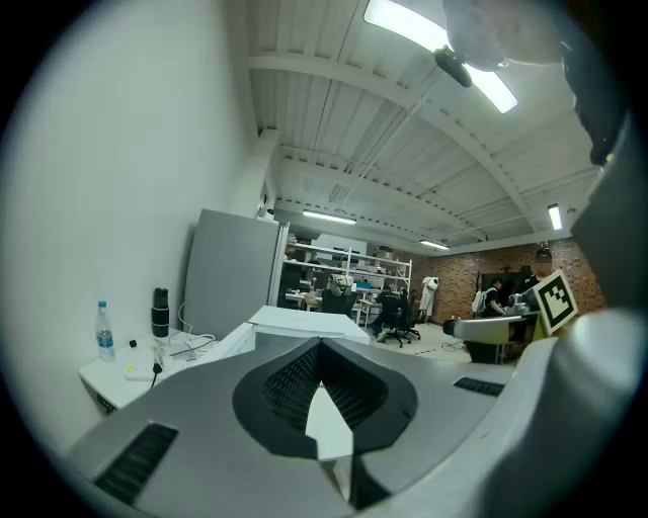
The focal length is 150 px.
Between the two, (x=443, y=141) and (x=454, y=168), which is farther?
(x=454, y=168)

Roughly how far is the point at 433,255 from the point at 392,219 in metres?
2.437

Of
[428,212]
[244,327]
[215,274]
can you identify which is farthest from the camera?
[428,212]

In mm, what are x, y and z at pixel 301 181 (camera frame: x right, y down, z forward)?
(-397, -1477, 2709)

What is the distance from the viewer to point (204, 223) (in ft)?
2.462

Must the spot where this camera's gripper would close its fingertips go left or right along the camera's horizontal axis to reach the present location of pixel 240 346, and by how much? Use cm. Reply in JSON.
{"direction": "left", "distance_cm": 24.3}

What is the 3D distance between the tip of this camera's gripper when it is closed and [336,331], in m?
0.489

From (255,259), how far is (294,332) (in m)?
0.517

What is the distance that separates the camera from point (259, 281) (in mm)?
857

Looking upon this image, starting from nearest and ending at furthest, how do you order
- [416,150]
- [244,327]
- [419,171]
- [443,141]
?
[244,327] < [443,141] < [416,150] < [419,171]

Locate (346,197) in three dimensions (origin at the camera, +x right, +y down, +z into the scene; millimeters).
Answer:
(450, -1126, 2666)

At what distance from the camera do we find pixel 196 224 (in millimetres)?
854

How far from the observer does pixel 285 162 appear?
2.135 m

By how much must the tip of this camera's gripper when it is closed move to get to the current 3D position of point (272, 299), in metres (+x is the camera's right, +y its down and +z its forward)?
(-0.299, 0.188, 0.754)

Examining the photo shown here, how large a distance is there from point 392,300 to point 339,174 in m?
2.594

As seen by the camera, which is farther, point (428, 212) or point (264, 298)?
point (428, 212)

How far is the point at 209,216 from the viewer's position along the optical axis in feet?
2.503

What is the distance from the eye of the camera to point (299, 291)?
10.498 feet

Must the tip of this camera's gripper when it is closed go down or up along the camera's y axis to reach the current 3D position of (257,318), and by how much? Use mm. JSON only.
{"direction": "down", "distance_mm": 179}

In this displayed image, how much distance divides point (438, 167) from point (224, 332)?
2.920 metres

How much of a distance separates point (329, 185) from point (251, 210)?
70.54 inches

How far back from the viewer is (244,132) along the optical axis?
1.122 metres

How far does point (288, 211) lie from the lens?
393.6cm

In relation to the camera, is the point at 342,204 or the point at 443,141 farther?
the point at 342,204

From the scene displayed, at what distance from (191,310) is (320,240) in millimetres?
4047

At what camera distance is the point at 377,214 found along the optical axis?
3.584 metres

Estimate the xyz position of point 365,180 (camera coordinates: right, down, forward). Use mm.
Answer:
(707, -1301, 2315)
